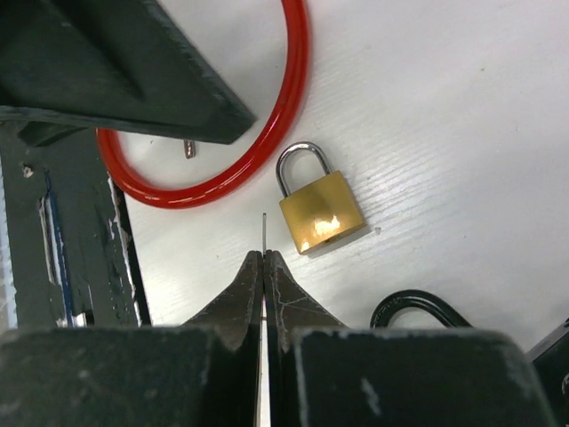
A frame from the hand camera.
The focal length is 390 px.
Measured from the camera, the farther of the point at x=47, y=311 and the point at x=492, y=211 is the point at x=47, y=311.
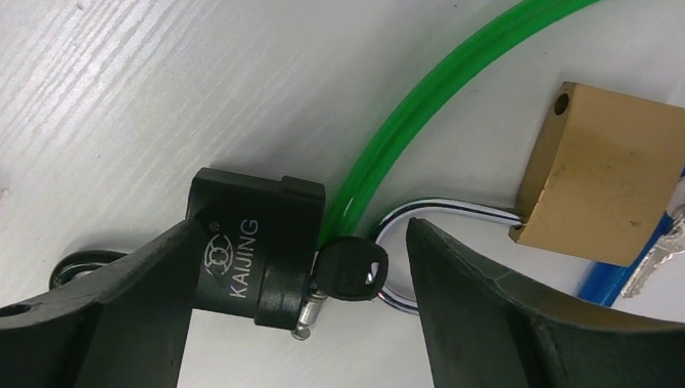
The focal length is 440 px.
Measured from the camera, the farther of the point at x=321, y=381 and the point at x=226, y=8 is the point at x=321, y=381.
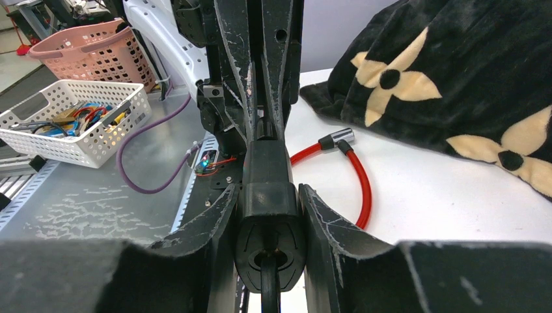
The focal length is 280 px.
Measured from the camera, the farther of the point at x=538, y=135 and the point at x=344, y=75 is the point at x=344, y=75.
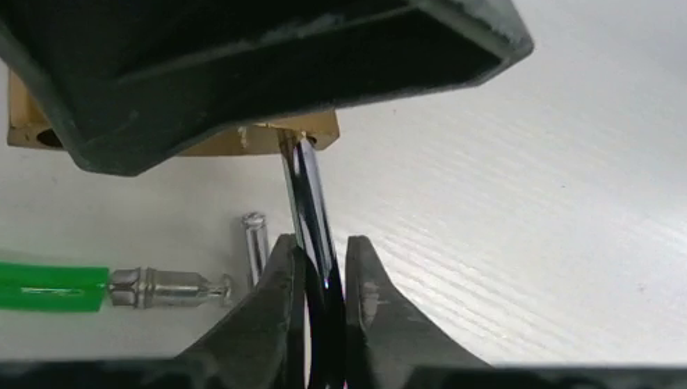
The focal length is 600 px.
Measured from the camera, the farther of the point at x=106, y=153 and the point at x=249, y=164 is the point at x=249, y=164.
